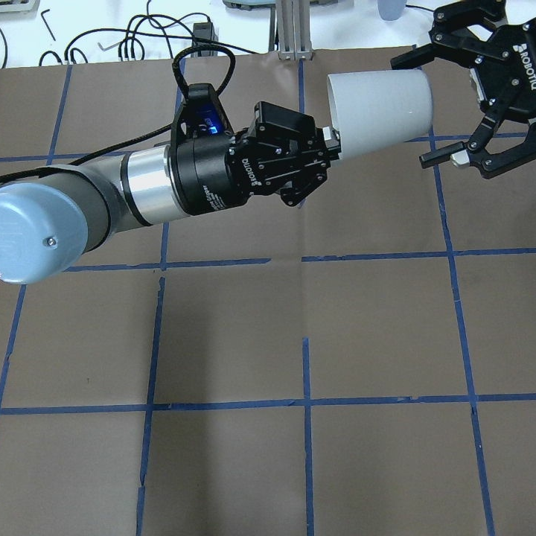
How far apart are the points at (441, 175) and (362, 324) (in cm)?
32.2
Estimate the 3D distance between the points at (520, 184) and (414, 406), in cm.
44.1
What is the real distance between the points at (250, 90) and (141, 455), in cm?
70.4
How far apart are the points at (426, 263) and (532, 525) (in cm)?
40.5
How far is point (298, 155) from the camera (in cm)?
48.7
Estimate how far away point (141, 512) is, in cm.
73.4
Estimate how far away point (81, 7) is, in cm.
129.1
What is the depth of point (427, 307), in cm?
83.8
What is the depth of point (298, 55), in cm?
105.1
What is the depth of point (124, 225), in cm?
52.2
